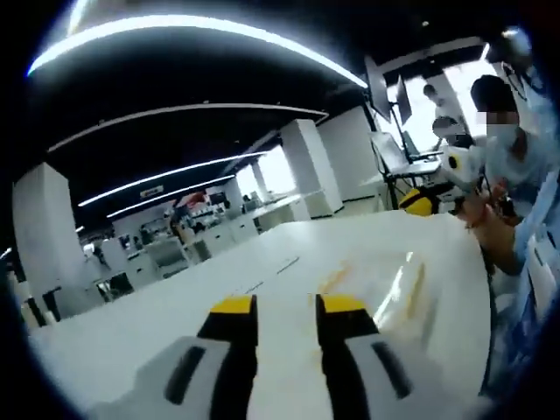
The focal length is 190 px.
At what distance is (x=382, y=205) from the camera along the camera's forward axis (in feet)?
7.552

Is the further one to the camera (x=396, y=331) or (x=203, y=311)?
(x=203, y=311)

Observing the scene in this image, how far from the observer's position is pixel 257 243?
102.6 cm

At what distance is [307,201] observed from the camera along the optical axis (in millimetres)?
4468

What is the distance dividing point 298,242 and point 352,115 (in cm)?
448.8

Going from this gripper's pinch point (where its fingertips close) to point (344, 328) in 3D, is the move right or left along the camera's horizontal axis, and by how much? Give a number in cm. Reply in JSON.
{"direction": "right", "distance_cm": 2.9}

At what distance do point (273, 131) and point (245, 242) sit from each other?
13.856 ft

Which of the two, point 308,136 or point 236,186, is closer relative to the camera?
point 308,136

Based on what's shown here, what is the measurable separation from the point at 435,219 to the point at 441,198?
1.085ft

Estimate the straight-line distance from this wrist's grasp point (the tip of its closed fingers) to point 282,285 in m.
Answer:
0.378

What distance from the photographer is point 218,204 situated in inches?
197.26

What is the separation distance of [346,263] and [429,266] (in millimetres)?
230

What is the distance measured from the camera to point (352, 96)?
383.6cm

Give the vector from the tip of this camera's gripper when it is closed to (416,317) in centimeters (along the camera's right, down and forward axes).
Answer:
(20.6, 11.6, 6.7)

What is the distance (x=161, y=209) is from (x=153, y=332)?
19.582 feet

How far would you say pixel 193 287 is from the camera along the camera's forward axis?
61.4 cm

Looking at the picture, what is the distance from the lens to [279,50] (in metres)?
1.792

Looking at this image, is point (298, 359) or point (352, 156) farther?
point (352, 156)

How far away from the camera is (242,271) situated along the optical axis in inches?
25.93

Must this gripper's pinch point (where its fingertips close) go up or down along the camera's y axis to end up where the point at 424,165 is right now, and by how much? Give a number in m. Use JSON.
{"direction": "up", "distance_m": 0.280}

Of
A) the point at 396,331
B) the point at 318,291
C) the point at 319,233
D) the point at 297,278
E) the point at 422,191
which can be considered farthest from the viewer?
the point at 319,233

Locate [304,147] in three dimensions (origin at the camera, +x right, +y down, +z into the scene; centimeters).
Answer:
(48.4, -147.0, 421.8)

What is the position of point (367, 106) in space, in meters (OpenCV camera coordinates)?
(0.476, -0.587, 0.858)

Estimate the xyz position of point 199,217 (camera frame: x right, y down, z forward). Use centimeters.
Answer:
(-252.6, 24.8, 509.9)

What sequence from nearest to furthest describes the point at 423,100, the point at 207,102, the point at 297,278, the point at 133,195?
the point at 297,278, the point at 207,102, the point at 423,100, the point at 133,195

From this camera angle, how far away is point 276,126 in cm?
437.7

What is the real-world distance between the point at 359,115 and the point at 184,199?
5.507m
